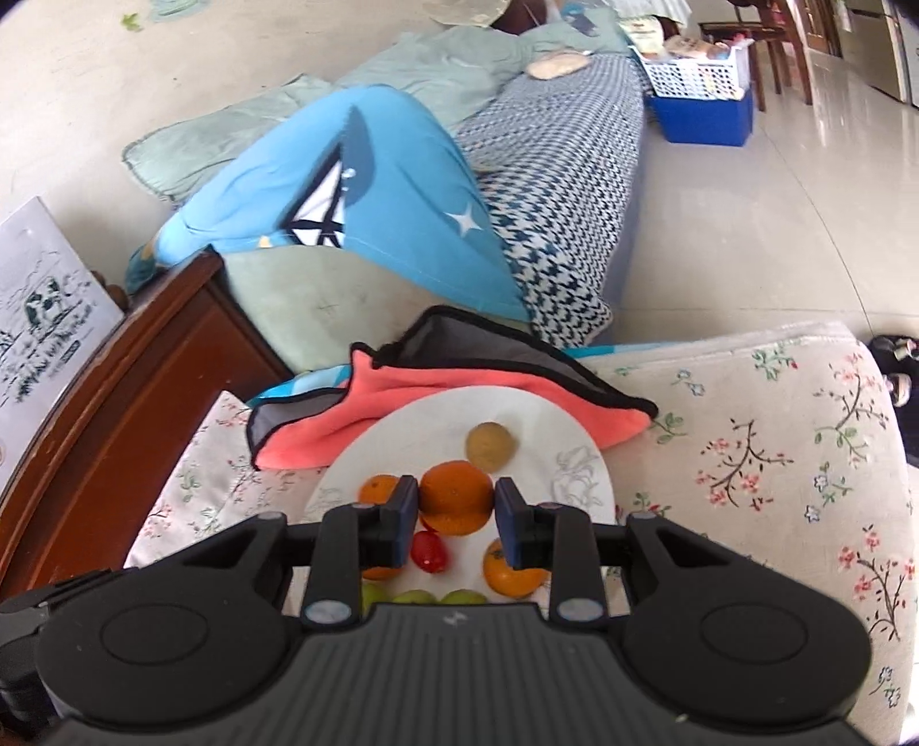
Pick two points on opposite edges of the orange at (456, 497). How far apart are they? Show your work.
True size: about 2.6 cm
Edge pixels: (456, 460), (456, 535)
Size in pixels = 535 - 460 = 75 px
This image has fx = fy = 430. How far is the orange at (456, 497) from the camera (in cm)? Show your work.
Depth = focal length * true size / size in pixels = 430 * 2.6 / 75 = 14.9 cm
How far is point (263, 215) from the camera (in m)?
0.328
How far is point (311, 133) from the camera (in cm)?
25.8
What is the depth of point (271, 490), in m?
0.344
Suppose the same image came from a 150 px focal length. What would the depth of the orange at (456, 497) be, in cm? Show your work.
Depth = focal length * true size / size in pixels = 150 * 2.6 / 75 = 5.2 cm
